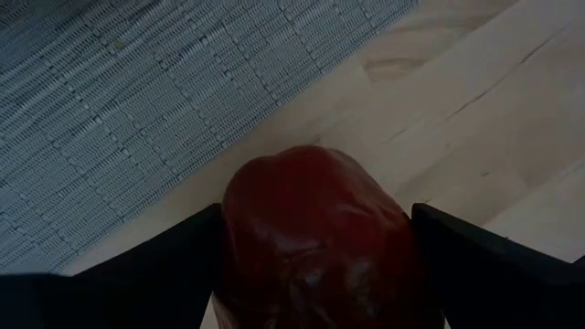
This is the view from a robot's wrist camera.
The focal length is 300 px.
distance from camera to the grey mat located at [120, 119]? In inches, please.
4.7
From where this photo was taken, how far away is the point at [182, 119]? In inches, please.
4.9
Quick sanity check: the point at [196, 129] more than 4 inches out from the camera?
Yes
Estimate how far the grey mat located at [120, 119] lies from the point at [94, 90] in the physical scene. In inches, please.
0.6
